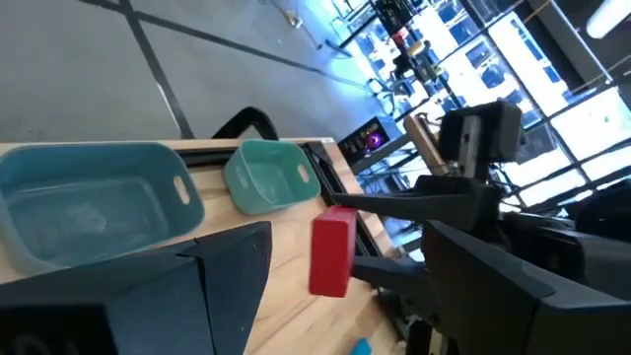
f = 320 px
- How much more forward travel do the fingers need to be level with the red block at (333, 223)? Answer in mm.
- 15 millimetres
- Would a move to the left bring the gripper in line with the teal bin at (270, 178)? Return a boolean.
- true
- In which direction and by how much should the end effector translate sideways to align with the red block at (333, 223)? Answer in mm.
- left 4 millimetres
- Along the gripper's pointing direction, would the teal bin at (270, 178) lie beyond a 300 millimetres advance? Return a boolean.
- true
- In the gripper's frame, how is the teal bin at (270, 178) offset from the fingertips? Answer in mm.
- left 94 millimetres / down 129 millimetres / forward 420 millimetres
